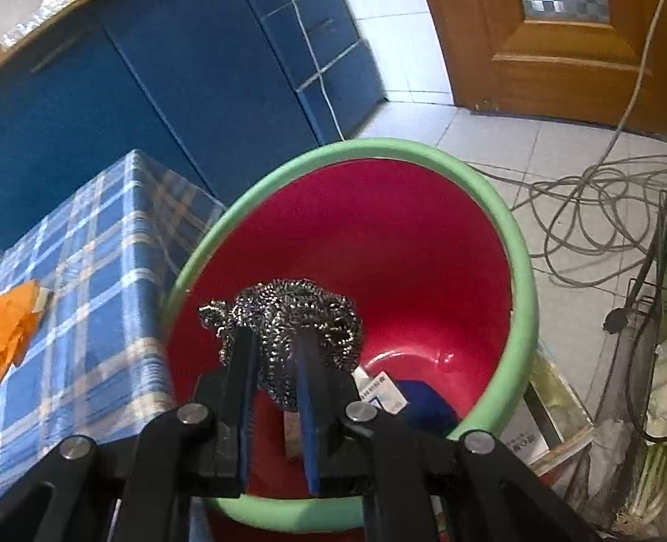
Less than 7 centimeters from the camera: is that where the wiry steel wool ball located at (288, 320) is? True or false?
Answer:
false
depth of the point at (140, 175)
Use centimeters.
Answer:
about 36.2 centimeters
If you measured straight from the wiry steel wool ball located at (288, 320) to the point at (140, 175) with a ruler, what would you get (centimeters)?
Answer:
about 31.7 centimeters
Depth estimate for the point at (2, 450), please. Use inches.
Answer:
about 6.6 inches
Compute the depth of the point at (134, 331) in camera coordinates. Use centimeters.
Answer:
about 19.8 centimeters
